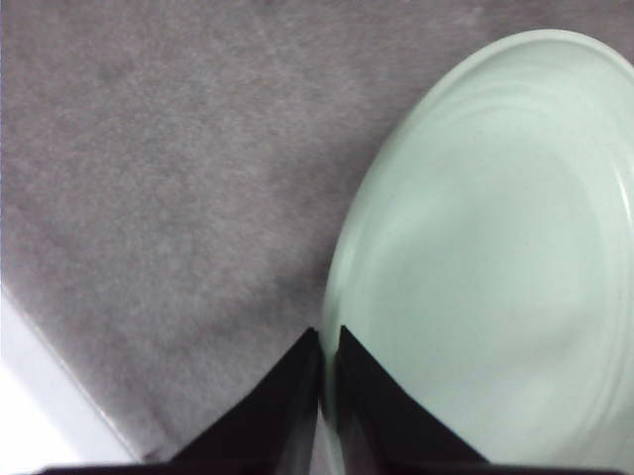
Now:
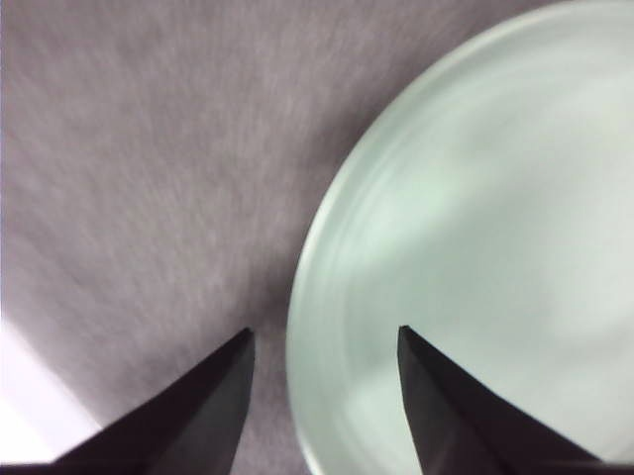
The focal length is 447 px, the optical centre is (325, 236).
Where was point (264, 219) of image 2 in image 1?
[205, 202]
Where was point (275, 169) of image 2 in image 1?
[215, 165]
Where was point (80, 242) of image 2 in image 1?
[59, 212]
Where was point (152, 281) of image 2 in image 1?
[114, 245]
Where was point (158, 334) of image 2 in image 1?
[117, 288]
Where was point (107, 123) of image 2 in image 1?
[87, 122]
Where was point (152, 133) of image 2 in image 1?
[121, 132]
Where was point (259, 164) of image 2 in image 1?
[203, 161]
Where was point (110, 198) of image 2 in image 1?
[85, 179]
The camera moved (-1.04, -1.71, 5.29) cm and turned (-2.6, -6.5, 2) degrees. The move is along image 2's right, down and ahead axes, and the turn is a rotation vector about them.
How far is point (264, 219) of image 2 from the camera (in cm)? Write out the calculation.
In image 1: (205, 202)
Lens distortion: small
Without the rotation = (205, 202) rotated by (2.6, 6.5, -2) degrees = (256, 186)
Disparity in y = 186 - 219 = -33 px
Pixels from centre = 186 - 236 = -50 px
Depth = (focal length × move down - pixels from centre × move ahead) / disparity = (447 × (-1.71) - (-50) × 5.29) / (-33) = (-764.37 - (-264.5)) / (-33) = -499.87 / (-33) = 15.1 cm
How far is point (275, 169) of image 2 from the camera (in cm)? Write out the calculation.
In image 1: (215, 165)
Lens distortion: small
Without the rotation = (215, 165) rotated by (2.6, 6.5, -2) degrees = (264, 149)
Disparity in y = 149 - 169 = -20 px
Pixels from centre = 149 - 236 = -87 px
Depth = (focal length × move down - pixels from centre × move ahead) / disparity = (447 × (-1.71) - (-87) × 5.29) / (-20) = (-764.37 - (-460.23)) / (-20) = -304.14 / (-20) = 15.2 cm
